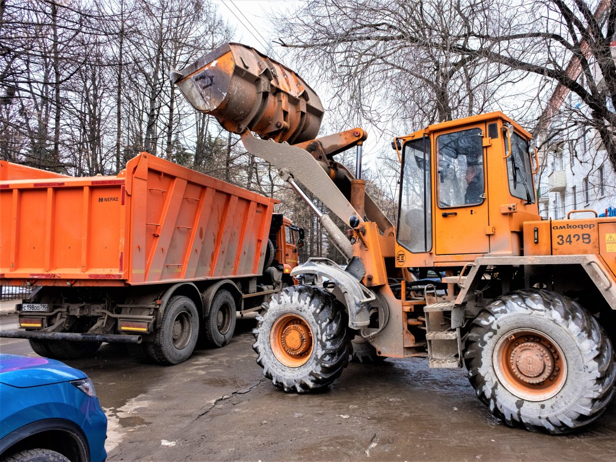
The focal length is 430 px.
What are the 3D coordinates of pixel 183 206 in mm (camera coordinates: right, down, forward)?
(-1987, -388, 6859)

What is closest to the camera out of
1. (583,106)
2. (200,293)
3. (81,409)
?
(81,409)

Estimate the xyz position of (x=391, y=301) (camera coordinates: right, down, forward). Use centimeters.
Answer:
(101, 84, 520)

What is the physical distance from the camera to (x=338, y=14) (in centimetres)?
912

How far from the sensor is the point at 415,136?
5.19 metres

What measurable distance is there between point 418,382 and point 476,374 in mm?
1706

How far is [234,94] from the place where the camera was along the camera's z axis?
5477 mm

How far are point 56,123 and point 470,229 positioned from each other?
1259cm

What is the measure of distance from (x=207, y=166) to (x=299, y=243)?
9.22m

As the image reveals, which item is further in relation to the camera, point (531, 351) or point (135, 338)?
point (135, 338)

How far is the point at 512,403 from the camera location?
155 inches

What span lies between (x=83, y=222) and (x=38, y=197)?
2.93 ft

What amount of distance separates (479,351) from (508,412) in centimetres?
57

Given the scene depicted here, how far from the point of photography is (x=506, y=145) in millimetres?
4652

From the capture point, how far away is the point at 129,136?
55.2 ft

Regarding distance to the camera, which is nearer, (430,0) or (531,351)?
(531,351)

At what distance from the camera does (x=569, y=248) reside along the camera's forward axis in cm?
425

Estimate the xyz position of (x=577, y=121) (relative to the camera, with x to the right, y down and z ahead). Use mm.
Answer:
(5245, -2127, 8398)

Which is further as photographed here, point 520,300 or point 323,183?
point 323,183

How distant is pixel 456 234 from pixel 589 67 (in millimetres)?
5844

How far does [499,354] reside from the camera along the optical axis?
4.10m

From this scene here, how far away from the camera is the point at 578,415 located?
367 cm

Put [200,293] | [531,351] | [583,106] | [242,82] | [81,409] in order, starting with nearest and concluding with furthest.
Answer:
[81,409] → [531,351] → [242,82] → [200,293] → [583,106]
